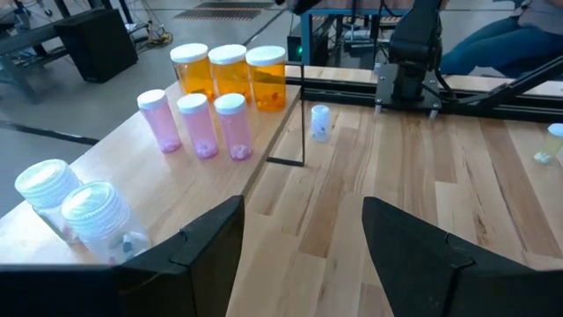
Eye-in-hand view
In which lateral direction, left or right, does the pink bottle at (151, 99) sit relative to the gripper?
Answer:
My answer: left.
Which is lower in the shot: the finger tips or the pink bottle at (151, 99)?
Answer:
The finger tips are lower in the shot.
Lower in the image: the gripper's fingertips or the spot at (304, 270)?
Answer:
The spot at (304, 270) is lower in the image.
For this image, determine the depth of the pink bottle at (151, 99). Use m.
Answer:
Roughly 0.267 m.
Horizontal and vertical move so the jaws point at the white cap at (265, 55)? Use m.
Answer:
Shift it 0.031 m to the left and 0.057 m up.
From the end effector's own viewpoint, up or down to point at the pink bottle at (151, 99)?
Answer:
It has to go up to point at the pink bottle at (151, 99).
